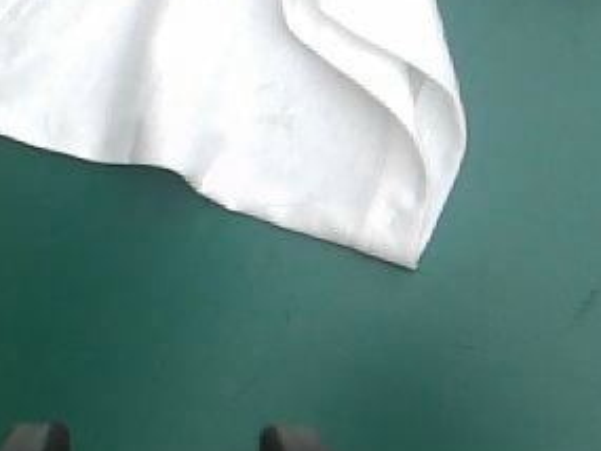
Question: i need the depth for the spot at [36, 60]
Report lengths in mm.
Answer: approximately 351mm

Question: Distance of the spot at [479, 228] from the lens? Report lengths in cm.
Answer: approximately 33.2cm

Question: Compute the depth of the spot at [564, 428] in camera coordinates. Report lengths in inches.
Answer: approximately 12.7in

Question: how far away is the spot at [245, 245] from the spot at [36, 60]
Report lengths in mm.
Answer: approximately 98mm

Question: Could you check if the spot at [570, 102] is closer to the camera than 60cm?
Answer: yes

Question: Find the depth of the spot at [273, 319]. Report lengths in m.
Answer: approximately 0.334m

